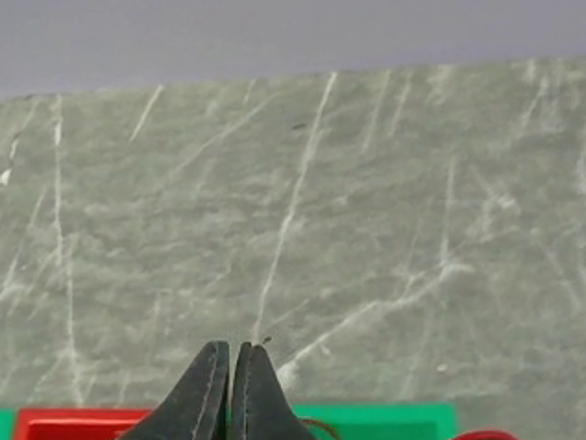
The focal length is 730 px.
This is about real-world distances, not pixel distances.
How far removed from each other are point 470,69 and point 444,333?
9.52 inches

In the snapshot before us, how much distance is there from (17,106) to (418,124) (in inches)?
13.66

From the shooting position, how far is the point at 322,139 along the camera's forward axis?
23.12 inches

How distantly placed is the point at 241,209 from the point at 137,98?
154 mm

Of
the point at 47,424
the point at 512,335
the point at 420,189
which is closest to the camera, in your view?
the point at 47,424

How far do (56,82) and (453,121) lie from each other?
13.41 inches

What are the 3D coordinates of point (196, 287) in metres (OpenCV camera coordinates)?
(-0.070, 0.049, 0.522)

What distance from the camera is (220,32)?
594 mm

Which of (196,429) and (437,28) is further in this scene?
(437,28)

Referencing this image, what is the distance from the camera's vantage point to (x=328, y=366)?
1.573 feet

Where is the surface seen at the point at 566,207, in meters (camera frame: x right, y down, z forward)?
(0.197, -0.008, 0.534)

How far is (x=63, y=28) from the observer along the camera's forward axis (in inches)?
23.18

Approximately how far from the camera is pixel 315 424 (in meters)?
0.38

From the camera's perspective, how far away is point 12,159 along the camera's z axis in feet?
1.98

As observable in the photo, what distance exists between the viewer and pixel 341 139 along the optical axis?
58.6cm

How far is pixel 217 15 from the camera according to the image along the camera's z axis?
0.58 m

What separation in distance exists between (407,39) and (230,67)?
0.486 feet

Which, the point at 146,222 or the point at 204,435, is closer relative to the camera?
the point at 204,435

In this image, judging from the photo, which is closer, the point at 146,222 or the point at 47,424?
the point at 47,424

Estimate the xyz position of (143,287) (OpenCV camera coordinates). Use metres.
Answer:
(-0.110, 0.050, 0.525)

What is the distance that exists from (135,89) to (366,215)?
0.24 m

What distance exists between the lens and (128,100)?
0.63m

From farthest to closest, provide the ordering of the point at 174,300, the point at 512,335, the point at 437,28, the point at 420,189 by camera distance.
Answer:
the point at 437,28, the point at 420,189, the point at 174,300, the point at 512,335
